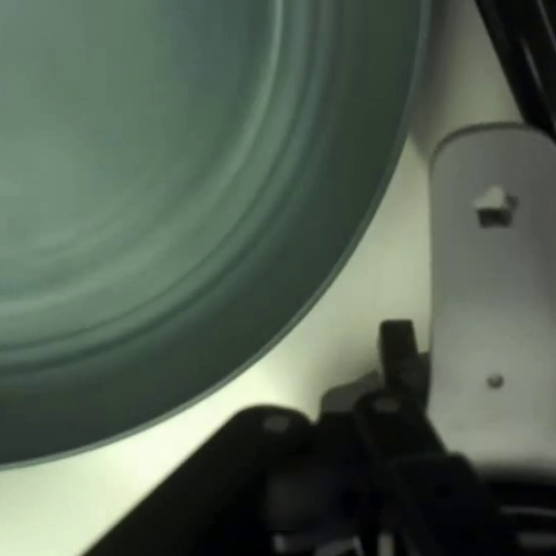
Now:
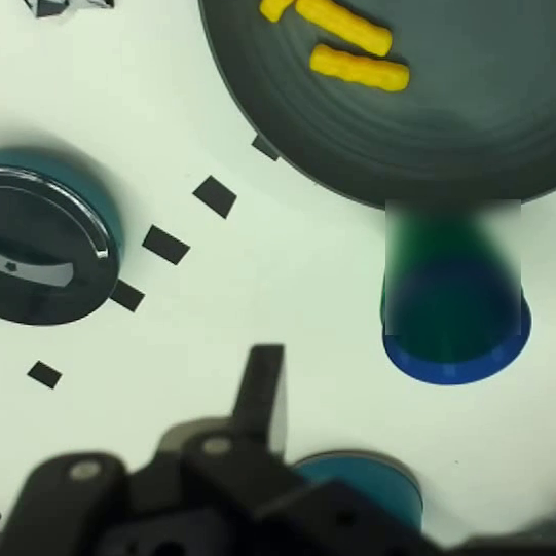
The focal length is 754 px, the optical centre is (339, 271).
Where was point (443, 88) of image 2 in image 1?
out of view
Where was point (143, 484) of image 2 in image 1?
on the gripper
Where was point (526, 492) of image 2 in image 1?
out of view
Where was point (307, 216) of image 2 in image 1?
out of view
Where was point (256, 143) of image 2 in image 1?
out of view
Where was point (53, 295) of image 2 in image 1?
out of view
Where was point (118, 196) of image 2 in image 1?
out of view
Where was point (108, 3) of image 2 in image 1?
out of view
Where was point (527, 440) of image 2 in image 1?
out of view
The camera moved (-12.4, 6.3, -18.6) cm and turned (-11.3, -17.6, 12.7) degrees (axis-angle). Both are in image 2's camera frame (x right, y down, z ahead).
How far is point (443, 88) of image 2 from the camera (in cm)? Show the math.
Match in image 1: out of view, so can't triangulate
Depth by eye ≈ 42.2 cm
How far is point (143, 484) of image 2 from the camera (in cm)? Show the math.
Match in image 1: it moves with the camera, so can't triangulate
Depth by eye ≈ 11.3 cm
